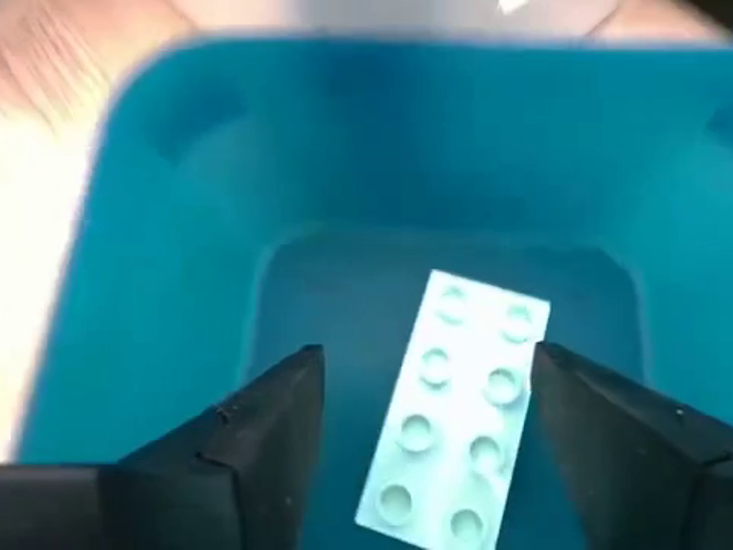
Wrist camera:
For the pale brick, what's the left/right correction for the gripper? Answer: 0.8 centimeters to the right
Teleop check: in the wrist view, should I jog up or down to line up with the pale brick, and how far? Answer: 1.5 centimeters down
